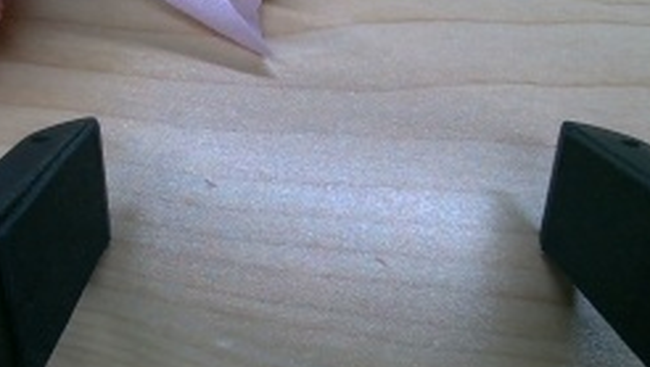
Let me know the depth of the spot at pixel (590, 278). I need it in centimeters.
Depth: 8.3 centimeters.

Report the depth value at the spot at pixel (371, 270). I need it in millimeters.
Roughly 102 millimeters.

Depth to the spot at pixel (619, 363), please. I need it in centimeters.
About 9.8 centimeters from the camera.

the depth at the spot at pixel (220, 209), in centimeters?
Roughly 10.4 centimeters from the viewpoint.

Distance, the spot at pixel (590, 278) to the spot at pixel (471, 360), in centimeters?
It comes to 2.4 centimeters.

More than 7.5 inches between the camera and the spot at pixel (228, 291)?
No

